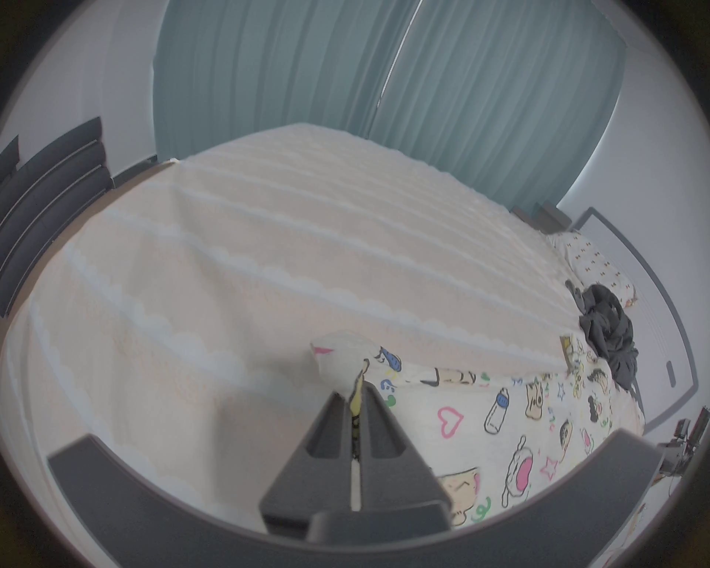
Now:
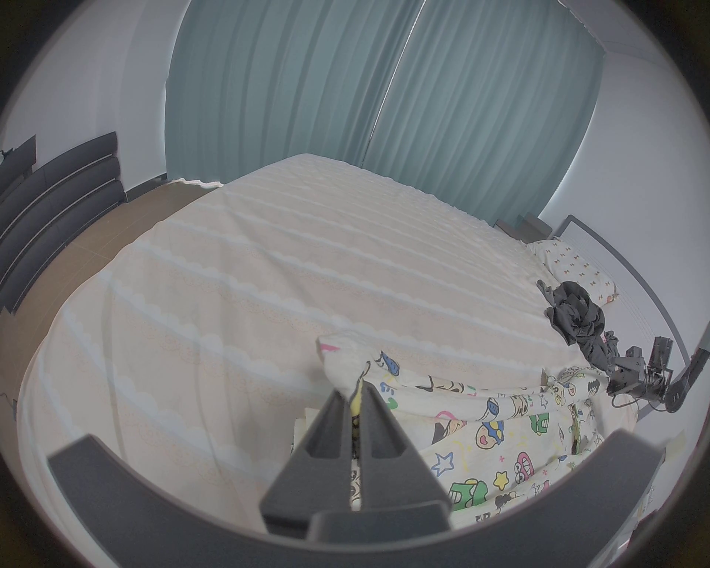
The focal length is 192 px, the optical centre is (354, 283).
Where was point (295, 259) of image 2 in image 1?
[249, 262]
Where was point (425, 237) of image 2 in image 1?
[451, 224]
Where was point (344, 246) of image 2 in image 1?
[339, 236]
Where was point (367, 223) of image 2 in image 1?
[375, 201]
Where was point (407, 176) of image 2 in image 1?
[419, 154]
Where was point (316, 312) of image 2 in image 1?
[271, 384]
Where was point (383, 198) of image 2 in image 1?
[394, 171]
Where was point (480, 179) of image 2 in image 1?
[499, 161]
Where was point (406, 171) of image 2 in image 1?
[418, 149]
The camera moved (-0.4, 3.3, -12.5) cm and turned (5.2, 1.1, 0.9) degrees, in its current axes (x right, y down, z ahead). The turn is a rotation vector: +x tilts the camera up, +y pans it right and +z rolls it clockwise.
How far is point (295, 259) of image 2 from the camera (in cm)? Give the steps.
Same point in image 1: (249, 262)
Lens distortion: too large to triangulate
Depth ~ 26.9 cm
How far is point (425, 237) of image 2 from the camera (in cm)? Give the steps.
Same point in image 1: (451, 224)
Lens distortion: too large to triangulate
Depth ~ 48.9 cm
